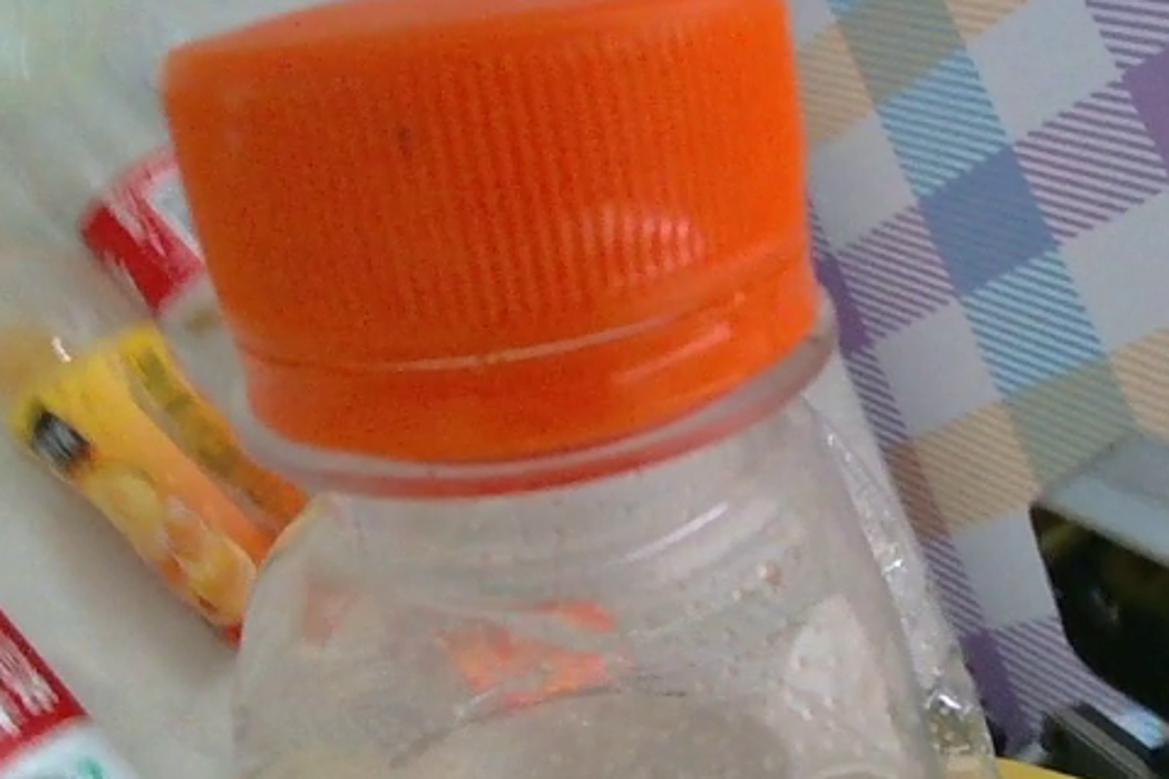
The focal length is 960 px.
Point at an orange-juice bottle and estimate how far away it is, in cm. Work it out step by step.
Location: (81, 379)
Edges: (32, 450), (153, 323)
Span in the image = sqrt((153 - 32)^2 + (450 - 323)^2) = 175 px
Physical span: about 6.1 cm
Distance = focal length * physical span / span in the image = 960 * 6.1 / 175 = 33.5 cm
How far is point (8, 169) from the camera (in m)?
0.392
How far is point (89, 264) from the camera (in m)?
0.395
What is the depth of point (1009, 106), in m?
0.729
